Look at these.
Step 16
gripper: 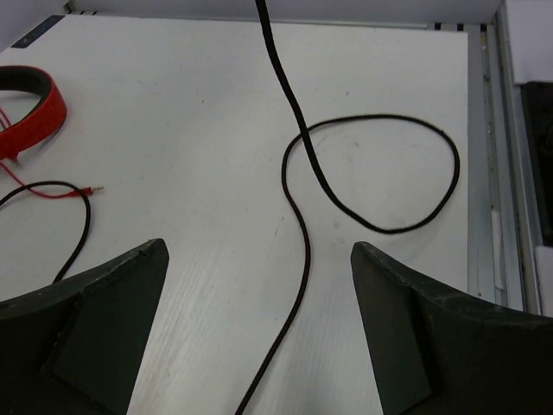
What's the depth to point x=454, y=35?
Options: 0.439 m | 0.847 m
0.439 m
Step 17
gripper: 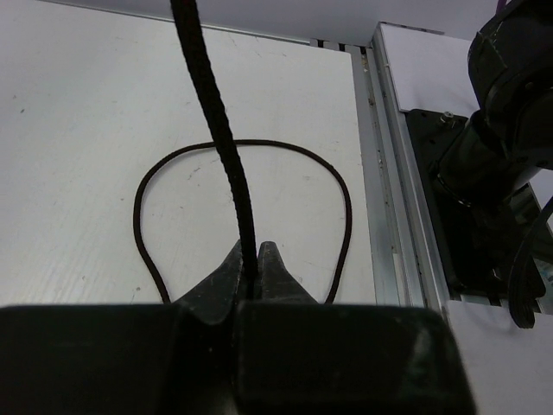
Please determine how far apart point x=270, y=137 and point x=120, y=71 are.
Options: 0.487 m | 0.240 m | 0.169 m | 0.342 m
0.169 m
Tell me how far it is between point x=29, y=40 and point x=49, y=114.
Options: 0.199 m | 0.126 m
0.126 m
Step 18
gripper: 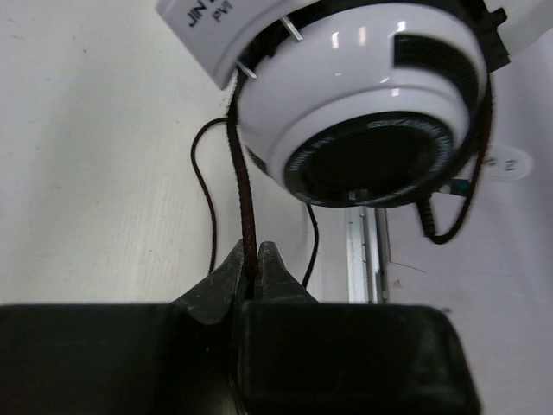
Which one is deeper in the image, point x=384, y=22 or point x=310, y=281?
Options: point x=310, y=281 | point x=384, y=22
point x=310, y=281
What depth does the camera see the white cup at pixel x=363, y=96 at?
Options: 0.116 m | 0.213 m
0.116 m
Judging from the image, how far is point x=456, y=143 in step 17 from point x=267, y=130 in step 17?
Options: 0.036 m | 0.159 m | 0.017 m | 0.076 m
0.159 m
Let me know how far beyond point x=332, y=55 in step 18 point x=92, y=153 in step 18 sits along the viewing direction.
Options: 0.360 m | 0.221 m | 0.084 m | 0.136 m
0.221 m
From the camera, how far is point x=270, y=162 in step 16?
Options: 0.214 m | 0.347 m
0.347 m
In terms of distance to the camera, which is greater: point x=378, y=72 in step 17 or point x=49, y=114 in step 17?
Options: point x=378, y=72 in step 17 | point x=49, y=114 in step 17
point x=378, y=72 in step 17
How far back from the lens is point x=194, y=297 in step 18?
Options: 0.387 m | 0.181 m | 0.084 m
0.084 m
